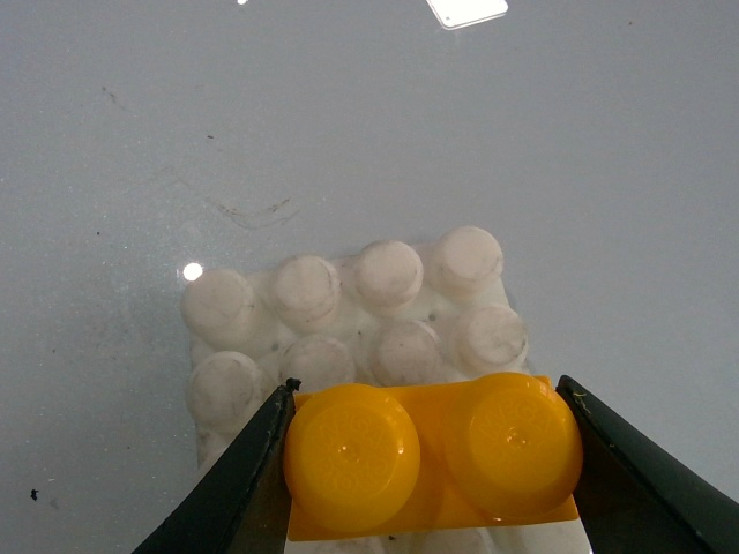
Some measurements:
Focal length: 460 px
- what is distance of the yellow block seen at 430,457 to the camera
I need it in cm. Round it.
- 9cm
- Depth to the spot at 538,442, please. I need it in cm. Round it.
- 8cm
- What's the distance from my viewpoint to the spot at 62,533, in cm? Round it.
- 16cm
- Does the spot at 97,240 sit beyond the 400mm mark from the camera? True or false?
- false
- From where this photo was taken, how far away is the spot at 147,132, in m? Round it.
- 0.22m
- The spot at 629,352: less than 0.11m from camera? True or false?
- false
